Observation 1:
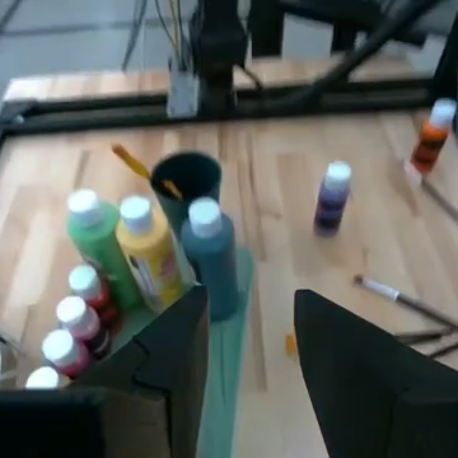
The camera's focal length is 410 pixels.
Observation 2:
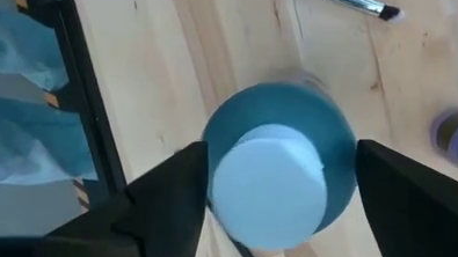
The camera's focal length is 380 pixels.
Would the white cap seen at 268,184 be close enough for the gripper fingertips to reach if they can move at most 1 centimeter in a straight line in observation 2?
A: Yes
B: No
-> B
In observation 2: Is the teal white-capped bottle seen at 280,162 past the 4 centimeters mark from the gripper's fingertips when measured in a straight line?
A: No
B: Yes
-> A
